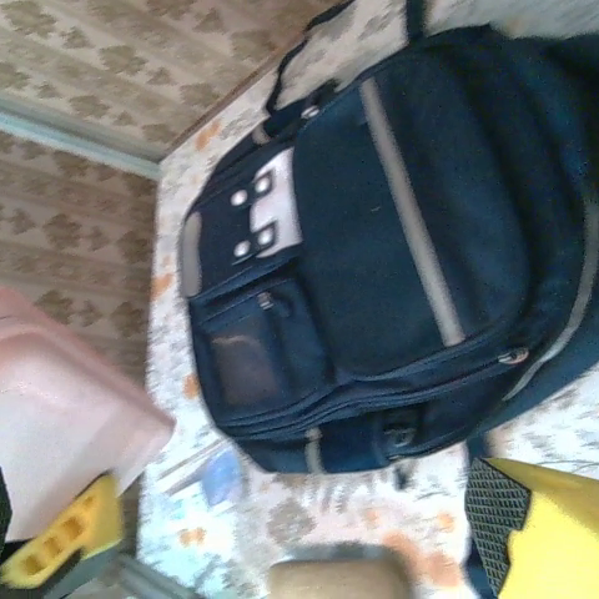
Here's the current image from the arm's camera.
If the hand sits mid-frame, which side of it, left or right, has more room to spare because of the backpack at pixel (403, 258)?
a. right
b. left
b

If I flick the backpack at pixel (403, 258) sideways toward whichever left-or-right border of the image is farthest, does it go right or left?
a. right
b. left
b

